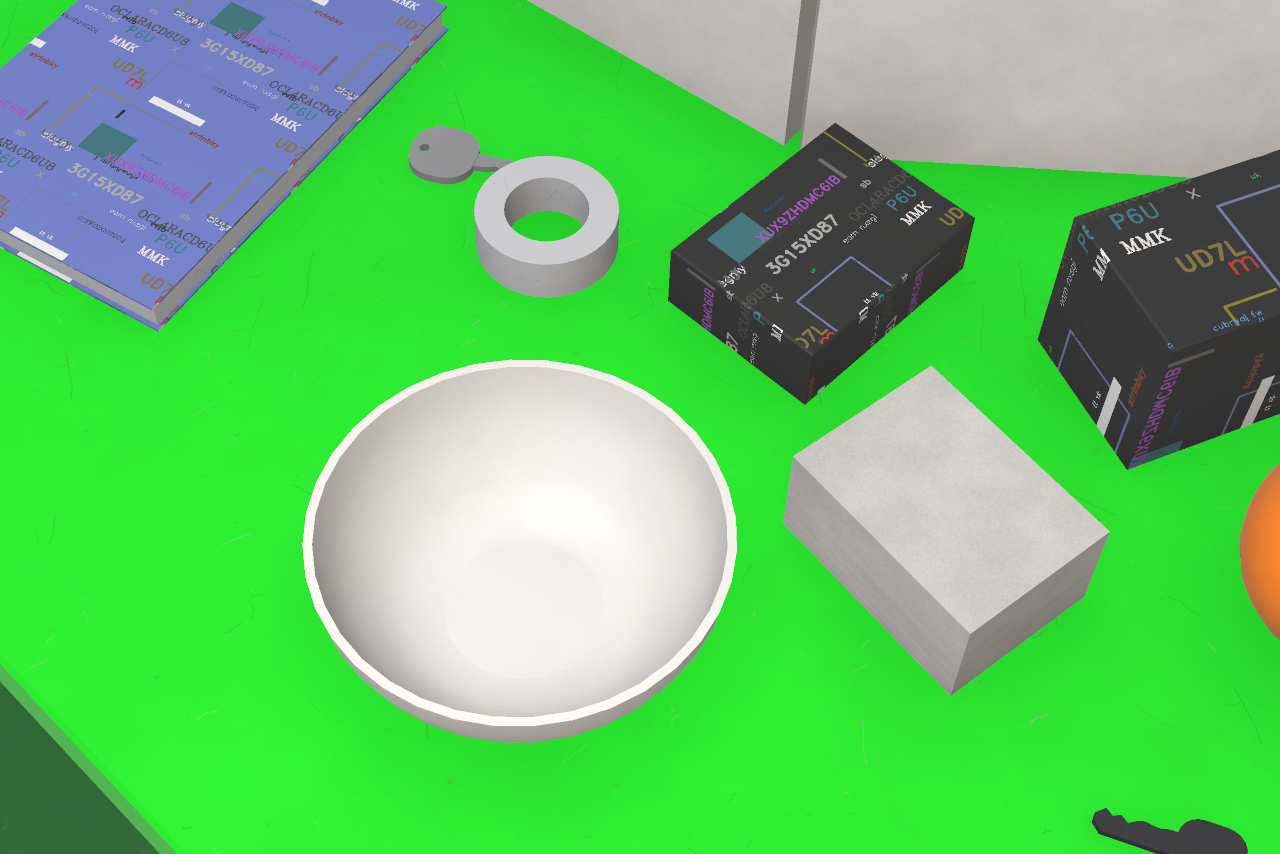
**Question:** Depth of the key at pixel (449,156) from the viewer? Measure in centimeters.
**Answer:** ~78.6 cm.

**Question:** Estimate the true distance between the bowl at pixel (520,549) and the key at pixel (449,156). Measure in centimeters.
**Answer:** ~18.5 cm.

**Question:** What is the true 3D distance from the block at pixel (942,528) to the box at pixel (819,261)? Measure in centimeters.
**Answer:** ~12.6 cm.

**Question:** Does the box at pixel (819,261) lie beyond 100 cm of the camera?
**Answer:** No.

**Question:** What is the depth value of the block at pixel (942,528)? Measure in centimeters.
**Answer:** ~64.6 cm.

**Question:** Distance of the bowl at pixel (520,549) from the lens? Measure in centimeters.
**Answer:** ~68.1 cm.

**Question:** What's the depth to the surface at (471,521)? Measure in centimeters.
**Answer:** ~68.5 cm.

